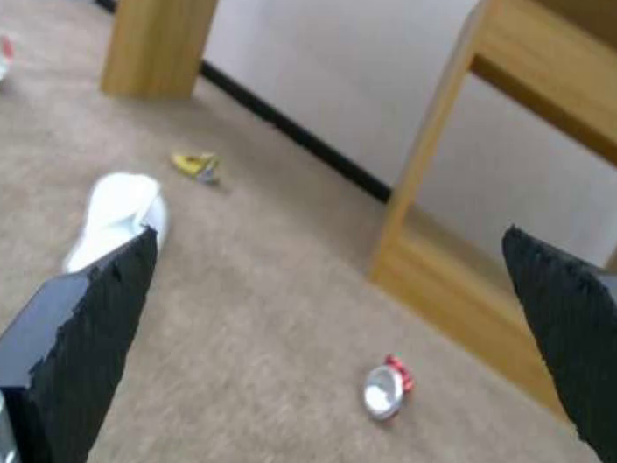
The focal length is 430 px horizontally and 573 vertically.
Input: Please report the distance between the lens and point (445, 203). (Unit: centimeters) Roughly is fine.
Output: 140 cm, roughly.
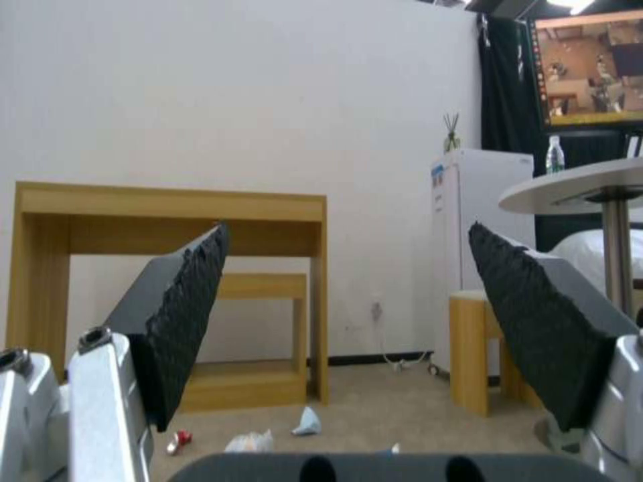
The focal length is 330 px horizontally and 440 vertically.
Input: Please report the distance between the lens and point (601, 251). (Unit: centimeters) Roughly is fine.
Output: 208 cm, roughly.
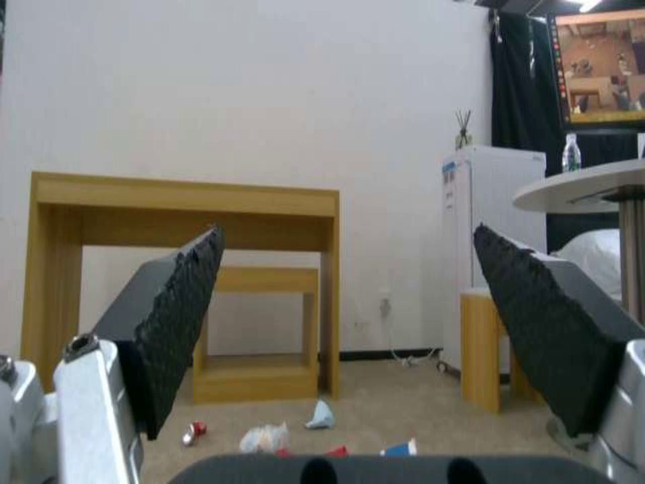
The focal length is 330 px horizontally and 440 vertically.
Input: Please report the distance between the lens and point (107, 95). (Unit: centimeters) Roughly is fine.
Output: 202 cm, roughly.
